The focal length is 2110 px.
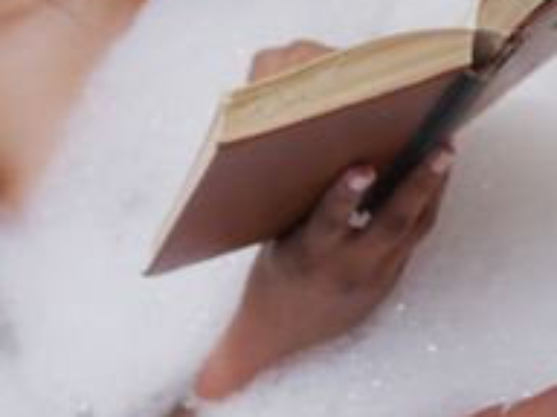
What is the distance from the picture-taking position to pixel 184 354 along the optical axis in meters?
1.32

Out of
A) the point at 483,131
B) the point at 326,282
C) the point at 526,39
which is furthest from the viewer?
the point at 483,131

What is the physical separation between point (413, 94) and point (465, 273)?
377 millimetres

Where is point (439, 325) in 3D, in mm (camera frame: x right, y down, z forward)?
(98, 72, 1286)

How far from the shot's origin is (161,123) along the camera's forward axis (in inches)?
54.5

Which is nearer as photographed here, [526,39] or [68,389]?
[526,39]

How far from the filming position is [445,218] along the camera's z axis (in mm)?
1339

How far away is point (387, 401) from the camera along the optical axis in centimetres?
125

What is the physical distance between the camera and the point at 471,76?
0.97m

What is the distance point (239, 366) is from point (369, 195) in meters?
0.19

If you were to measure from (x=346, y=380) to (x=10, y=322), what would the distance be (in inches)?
8.7

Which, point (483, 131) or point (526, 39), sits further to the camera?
point (483, 131)

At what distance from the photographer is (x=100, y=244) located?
1357 mm

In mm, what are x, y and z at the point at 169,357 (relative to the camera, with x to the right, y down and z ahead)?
(-66, 92, 1317)

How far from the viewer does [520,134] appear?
140 cm

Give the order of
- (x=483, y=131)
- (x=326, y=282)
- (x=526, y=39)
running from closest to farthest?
(x=526, y=39)
(x=326, y=282)
(x=483, y=131)

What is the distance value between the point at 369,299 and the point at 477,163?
17 cm

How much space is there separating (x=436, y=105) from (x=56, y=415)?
41 centimetres

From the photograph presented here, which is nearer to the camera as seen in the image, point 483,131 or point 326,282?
point 326,282

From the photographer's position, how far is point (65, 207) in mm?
1359

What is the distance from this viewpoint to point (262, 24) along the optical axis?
4.70 feet

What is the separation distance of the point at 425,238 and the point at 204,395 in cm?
17

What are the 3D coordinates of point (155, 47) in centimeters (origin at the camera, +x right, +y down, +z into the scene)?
(-8, -11, 139)
